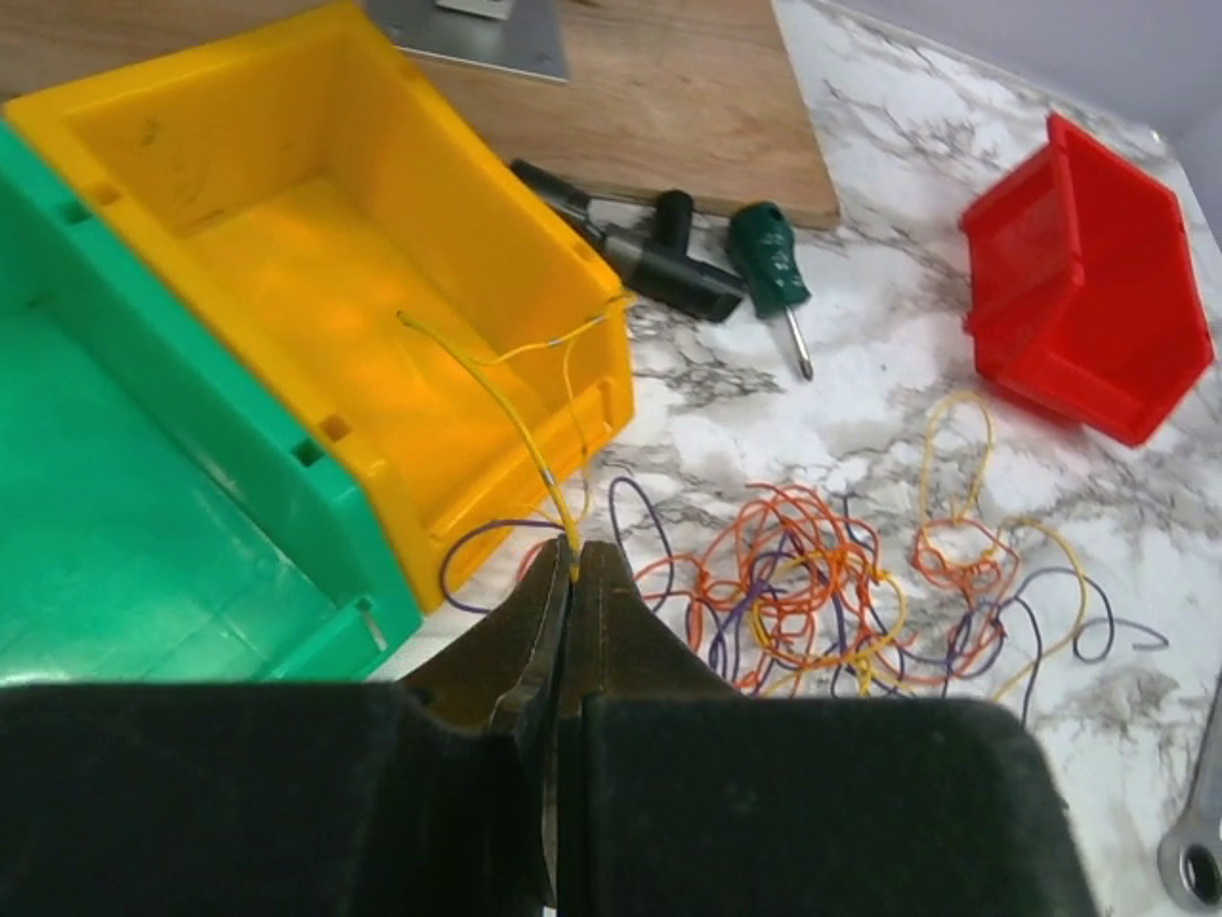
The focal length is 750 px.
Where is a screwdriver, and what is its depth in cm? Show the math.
Location: (760, 234)
Edges: (752, 300), (804, 286)
Apparent span = √((804 - 752)² + (300 - 286)²) = 54 px
Real span ≈ 2.8 cm
Distance = focal length × real span / apparent span = 750 × 2.8 / 54 = 38.9 cm
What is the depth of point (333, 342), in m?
0.295
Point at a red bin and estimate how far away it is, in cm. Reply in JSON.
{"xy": [1089, 325], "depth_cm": 51.8}
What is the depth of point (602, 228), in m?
0.356
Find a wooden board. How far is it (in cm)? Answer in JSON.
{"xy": [680, 96], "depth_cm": 42.4}
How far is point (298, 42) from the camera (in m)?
0.248
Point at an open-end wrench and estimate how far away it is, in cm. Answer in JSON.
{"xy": [1190, 851], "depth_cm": 39.0}
